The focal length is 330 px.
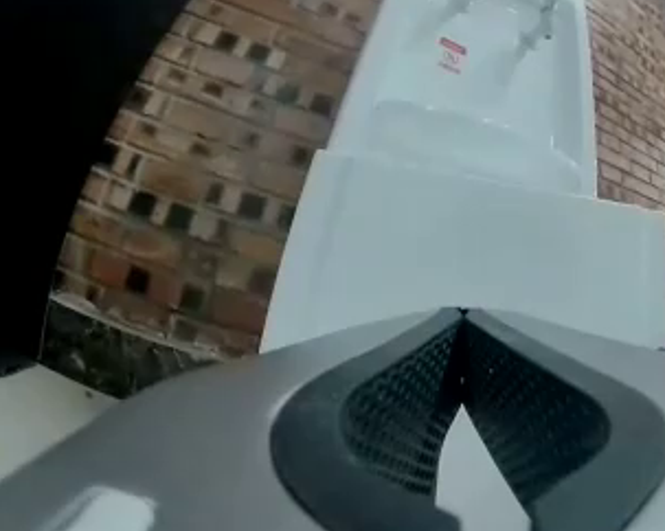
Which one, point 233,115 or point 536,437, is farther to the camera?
point 233,115

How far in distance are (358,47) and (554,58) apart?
471 mm

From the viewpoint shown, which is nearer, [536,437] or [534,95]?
[536,437]

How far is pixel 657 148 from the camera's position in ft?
2.627

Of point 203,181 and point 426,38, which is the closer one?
point 426,38

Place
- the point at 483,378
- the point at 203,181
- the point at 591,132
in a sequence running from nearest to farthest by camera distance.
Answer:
the point at 483,378, the point at 591,132, the point at 203,181

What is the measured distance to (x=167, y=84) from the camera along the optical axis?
1.954 ft

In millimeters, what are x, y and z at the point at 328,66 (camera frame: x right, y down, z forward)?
(-33, -412, 636)

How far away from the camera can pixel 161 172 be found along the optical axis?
60.3 centimetres

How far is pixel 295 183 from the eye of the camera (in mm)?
636

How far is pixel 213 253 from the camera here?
61.9cm

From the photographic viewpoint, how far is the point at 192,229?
614 mm

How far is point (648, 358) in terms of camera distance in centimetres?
6.1

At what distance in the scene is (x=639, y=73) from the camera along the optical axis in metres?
0.800

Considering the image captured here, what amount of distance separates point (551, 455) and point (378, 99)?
0.849 ft

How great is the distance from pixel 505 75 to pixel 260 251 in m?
0.499

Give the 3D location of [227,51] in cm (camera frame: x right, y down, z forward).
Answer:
(-24.5, -41.0, 60.8)

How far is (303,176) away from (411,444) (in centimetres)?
59.0

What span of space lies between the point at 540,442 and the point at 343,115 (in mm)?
243

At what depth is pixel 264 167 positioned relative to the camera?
2.058 feet

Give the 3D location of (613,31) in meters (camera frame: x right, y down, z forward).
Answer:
(1.111, -0.917, 0.779)

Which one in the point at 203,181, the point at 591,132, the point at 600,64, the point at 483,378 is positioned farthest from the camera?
the point at 600,64

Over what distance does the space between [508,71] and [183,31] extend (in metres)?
0.654
